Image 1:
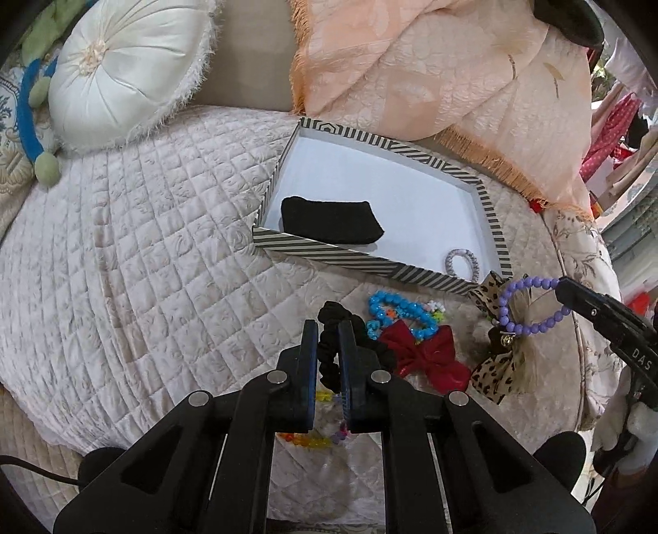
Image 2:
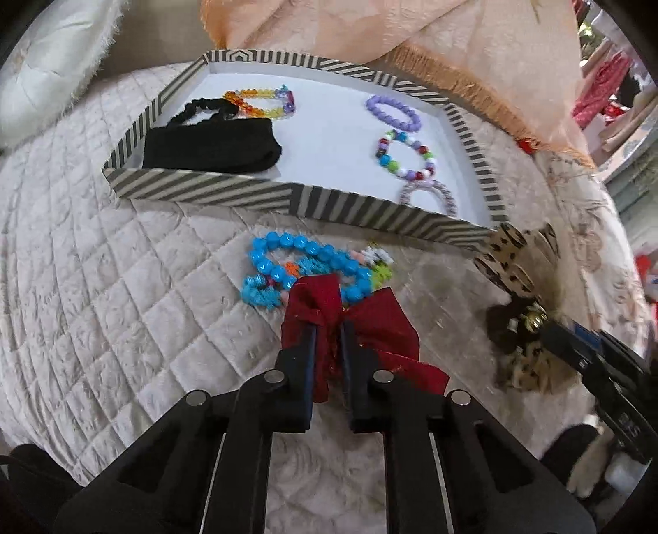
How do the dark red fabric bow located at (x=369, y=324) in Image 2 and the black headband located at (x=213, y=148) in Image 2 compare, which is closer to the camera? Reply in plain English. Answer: Between the dark red fabric bow located at (x=369, y=324) in Image 2 and the black headband located at (x=213, y=148) in Image 2, the one that comes first in depth is the dark red fabric bow.
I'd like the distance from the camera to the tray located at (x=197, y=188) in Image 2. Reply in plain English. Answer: Along the camera's viewing axis, the tray located at (x=197, y=188) in Image 2 is 14.4 cm out.
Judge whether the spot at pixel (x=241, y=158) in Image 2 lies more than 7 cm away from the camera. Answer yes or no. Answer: yes
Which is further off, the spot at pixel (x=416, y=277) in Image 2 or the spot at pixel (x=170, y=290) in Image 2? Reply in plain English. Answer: Depth comparison of the spot at pixel (x=416, y=277) in Image 2 and the spot at pixel (x=170, y=290) in Image 2: the farther is the spot at pixel (x=416, y=277) in Image 2.
